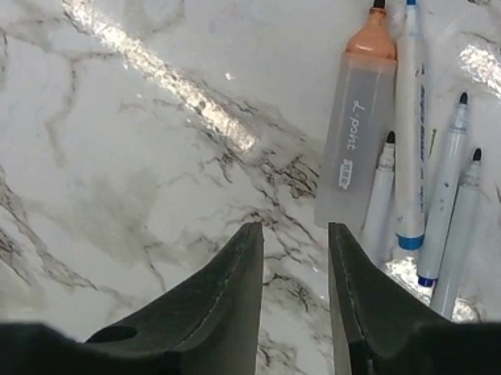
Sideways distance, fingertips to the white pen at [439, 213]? 6.1 centimetres to the right
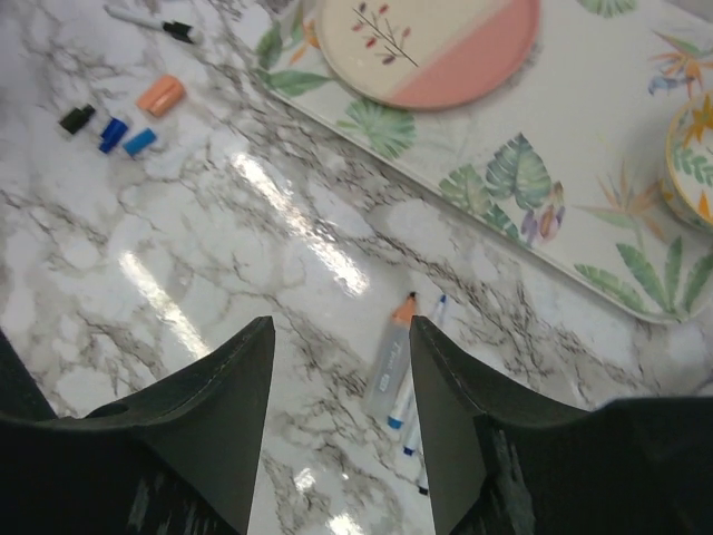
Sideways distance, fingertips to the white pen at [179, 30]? 16.9 centimetres to the left
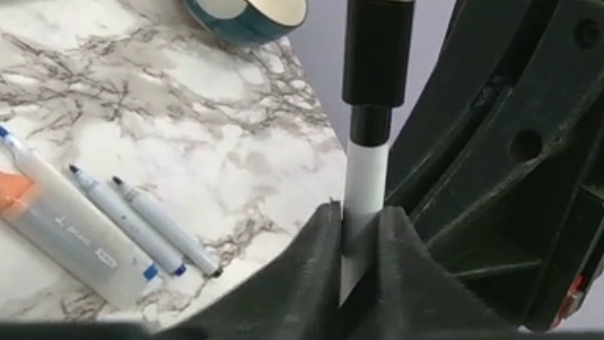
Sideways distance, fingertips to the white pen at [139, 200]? 14.0 centimetres to the left
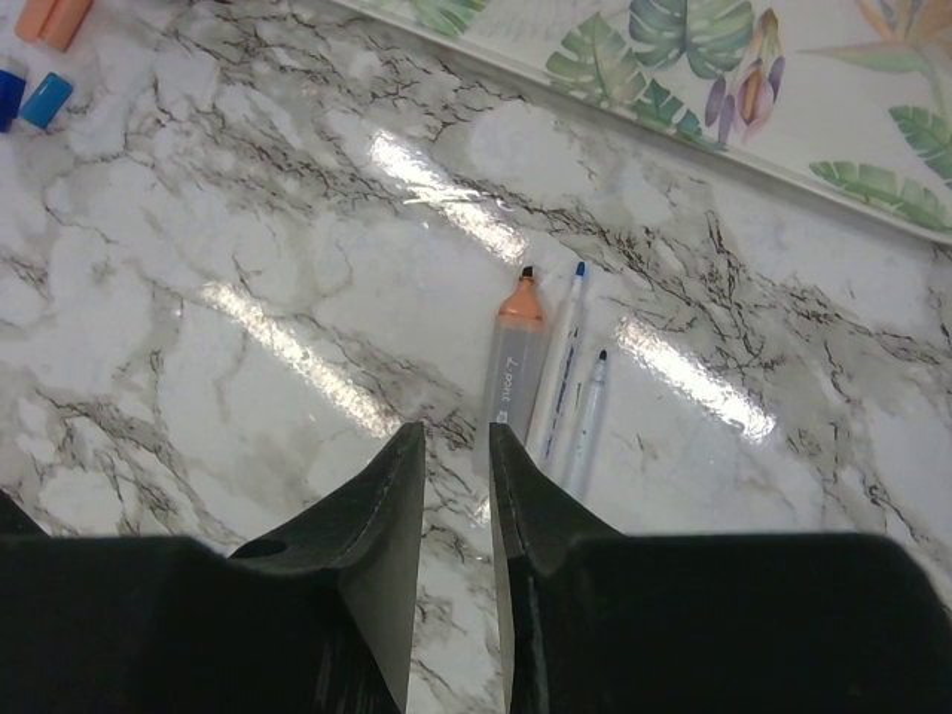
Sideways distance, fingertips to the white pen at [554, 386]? 4.2 centimetres to the right
